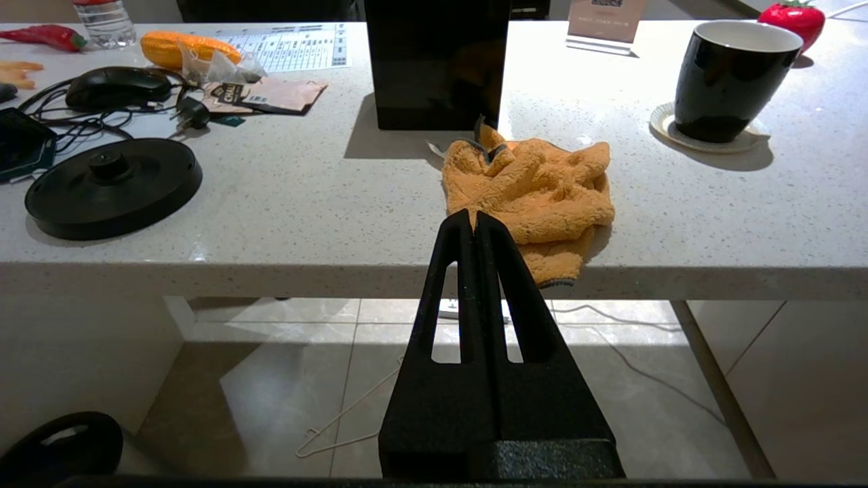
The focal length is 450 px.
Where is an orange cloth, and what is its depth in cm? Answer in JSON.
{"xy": [536, 194], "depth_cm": 37.6}
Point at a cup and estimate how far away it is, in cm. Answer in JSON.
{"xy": [732, 77], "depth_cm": 41.2}
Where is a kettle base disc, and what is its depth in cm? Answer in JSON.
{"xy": [112, 186], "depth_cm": 38.1}
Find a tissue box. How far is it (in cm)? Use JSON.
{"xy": [437, 62], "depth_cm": 44.0}
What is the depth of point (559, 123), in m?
0.503
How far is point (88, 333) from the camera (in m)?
1.056
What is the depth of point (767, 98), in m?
0.429
